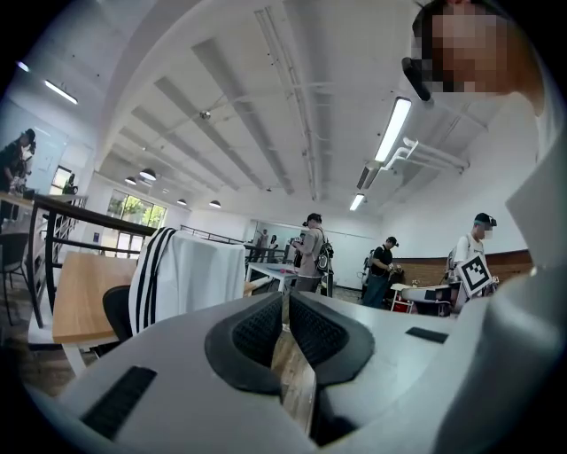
is the spot at 174,249 behind the spot at 349,277 depth-wise
Answer yes or no. No
is the spot at 333,183 behind the spot at 242,179 depth-wise
Answer yes or no. No
is the spot at 206,156 behind the spot at 319,152 depth-wise
Answer yes or no. Yes
does the camera sit more than 7.9m from the spot at 227,219
Answer yes or no. No
